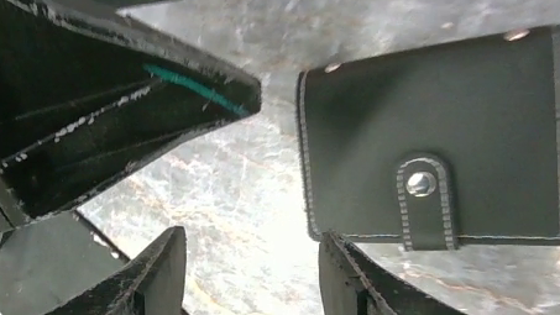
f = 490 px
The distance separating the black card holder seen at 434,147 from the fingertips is 9 cm.
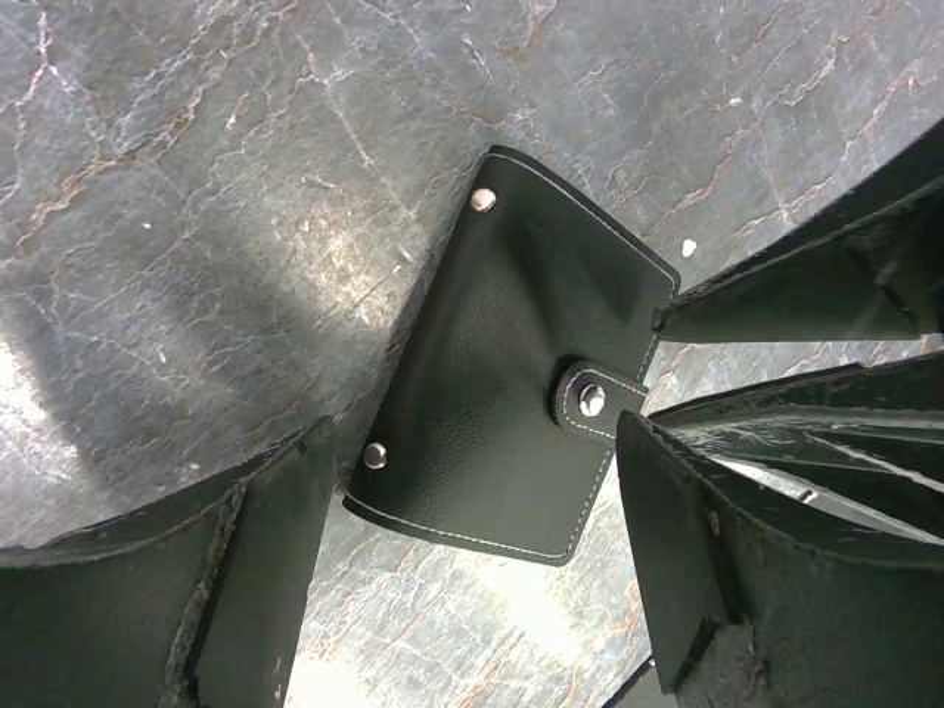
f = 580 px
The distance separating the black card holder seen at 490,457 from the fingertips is 2 cm.
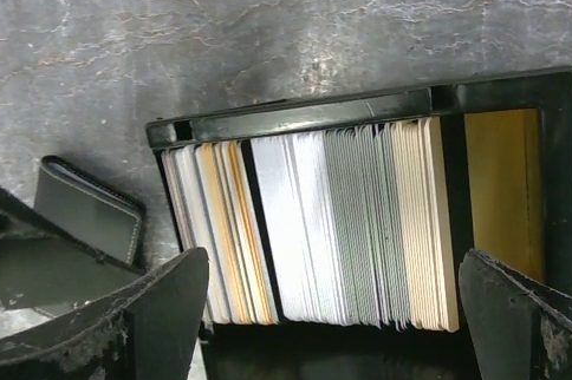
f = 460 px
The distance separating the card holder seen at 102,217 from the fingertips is 19 cm.
